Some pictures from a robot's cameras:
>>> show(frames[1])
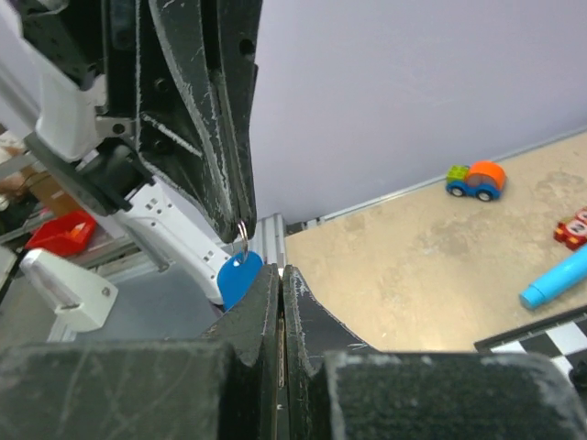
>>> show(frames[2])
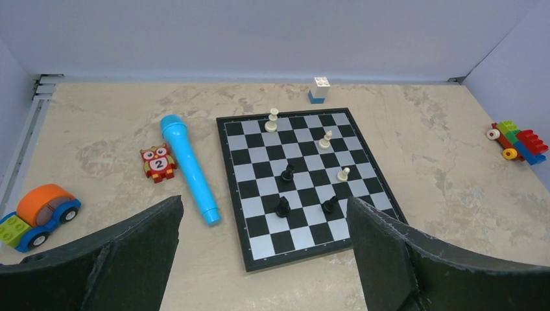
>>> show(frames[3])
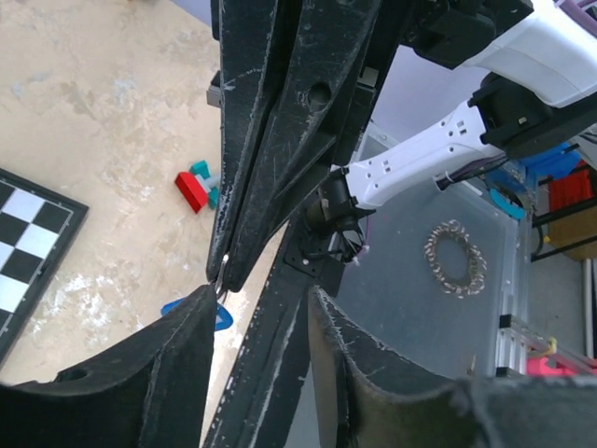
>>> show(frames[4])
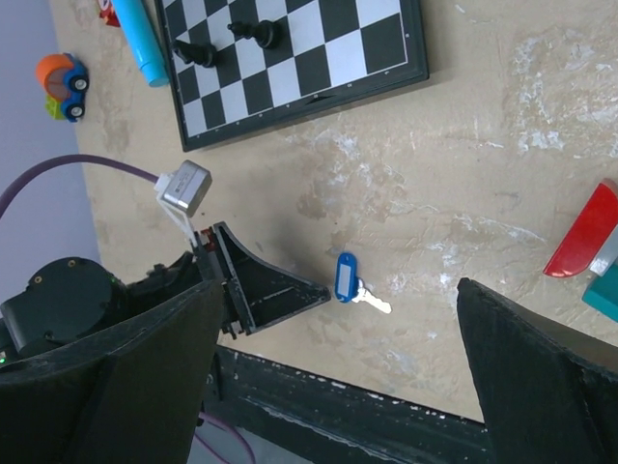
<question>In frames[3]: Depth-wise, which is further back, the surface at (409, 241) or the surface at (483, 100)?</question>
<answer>The surface at (409, 241).</answer>
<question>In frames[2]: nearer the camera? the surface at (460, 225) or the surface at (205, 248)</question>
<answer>The surface at (205, 248).</answer>
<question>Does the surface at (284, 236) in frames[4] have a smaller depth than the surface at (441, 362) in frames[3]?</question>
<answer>Yes.</answer>
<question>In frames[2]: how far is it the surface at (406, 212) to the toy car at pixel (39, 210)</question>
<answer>Around 62.9 cm.</answer>
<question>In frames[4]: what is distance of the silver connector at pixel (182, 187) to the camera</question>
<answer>Around 36.9 cm.</answer>
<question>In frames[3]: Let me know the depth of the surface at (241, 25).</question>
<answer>Around 13.0 cm.</answer>
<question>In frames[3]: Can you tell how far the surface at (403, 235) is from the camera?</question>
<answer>Around 80.7 cm.</answer>
